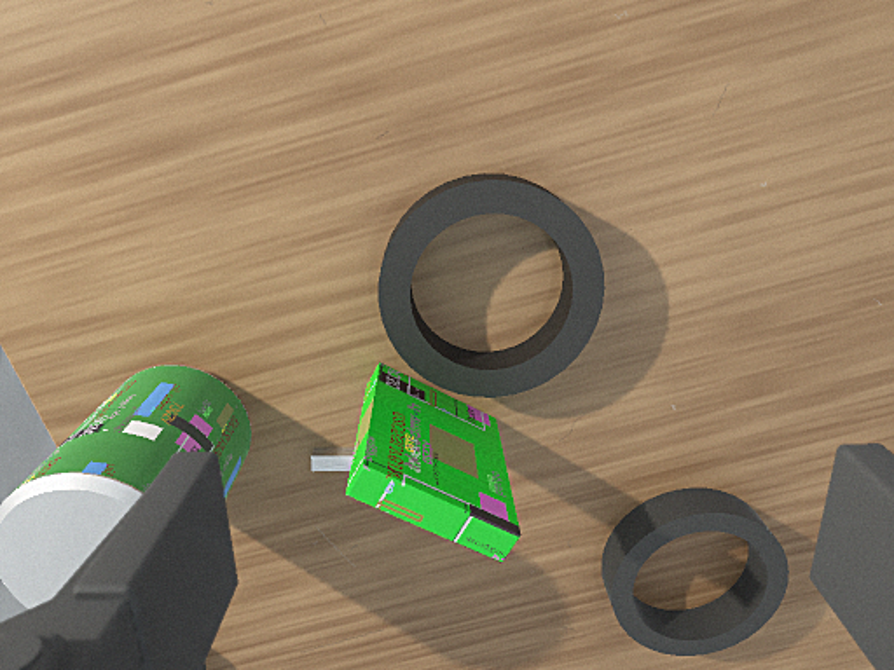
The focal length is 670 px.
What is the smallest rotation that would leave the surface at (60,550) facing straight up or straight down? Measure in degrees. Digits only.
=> 0
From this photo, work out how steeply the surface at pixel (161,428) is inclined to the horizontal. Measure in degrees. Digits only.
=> 90
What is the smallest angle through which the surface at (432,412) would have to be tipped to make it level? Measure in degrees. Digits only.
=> 90
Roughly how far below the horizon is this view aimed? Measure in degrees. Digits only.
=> 70
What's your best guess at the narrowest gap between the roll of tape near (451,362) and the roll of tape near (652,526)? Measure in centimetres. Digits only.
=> 11
